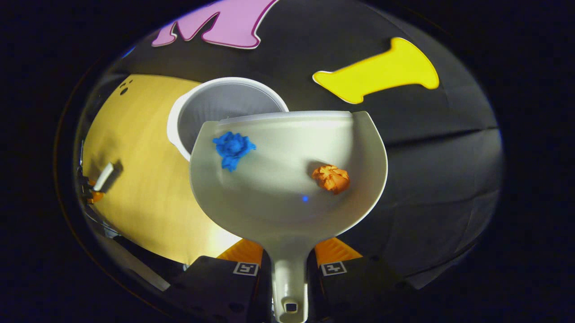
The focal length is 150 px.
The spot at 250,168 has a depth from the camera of 15.9 cm.
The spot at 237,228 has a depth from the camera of 11.1 cm.
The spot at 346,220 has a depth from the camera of 11.1 cm.
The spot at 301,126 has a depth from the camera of 16.0 cm.
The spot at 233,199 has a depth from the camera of 14.7 cm.
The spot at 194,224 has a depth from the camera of 29.2 cm.
